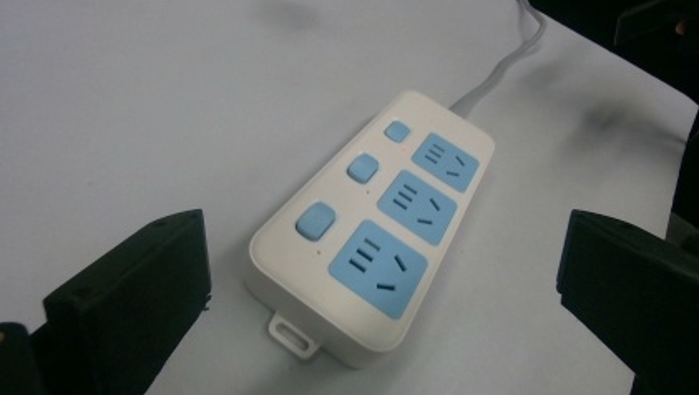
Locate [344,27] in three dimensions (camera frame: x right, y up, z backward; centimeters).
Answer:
(-0.4, 15.6, -33.0)

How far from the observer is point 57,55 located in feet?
0.703

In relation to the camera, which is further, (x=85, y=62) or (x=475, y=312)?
(x=85, y=62)

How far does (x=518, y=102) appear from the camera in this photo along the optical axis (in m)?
0.335

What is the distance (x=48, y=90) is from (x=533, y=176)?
31.6 cm

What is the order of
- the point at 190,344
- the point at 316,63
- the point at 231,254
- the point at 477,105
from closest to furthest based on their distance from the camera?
1. the point at 190,344
2. the point at 231,254
3. the point at 316,63
4. the point at 477,105

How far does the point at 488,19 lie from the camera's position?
1.443 feet

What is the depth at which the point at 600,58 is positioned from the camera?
18.32 inches

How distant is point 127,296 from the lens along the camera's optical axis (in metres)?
0.061

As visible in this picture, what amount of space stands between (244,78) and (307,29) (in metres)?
0.097

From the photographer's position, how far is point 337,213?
163 mm

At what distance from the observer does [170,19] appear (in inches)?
10.47

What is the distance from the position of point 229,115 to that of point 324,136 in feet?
0.198

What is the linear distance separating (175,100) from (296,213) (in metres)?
0.123

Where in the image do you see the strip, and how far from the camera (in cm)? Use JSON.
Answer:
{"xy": [372, 224], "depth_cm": 16.4}

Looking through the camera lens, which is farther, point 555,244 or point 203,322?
point 555,244

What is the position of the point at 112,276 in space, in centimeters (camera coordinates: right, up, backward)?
(-4.0, -1.3, -6.0)

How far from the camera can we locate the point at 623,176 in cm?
30.6
